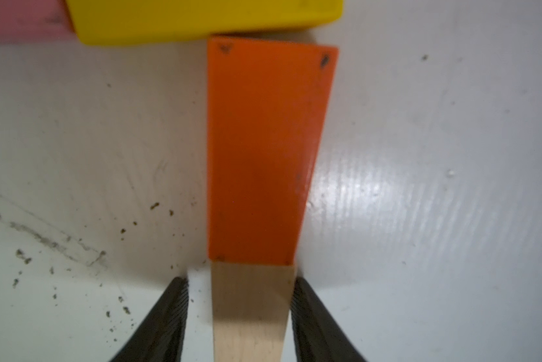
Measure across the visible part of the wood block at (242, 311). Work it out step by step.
True size ≈ 2.8 cm
Endpoints: (212, 311), (289, 311)
Apparent size = 289 - 212 = 77 px
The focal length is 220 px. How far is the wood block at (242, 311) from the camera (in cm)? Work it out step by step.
Distance from the camera = focal length · true size / apparent size = 220 · 2.8 / 77 = 8.0 cm
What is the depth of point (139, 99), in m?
0.066
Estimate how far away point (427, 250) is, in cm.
8.5
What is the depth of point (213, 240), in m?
0.068
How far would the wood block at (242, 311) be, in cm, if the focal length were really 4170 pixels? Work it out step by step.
Distance from the camera = focal length · true size / apparent size = 4170 · 2.8 / 77 = 151.6 cm
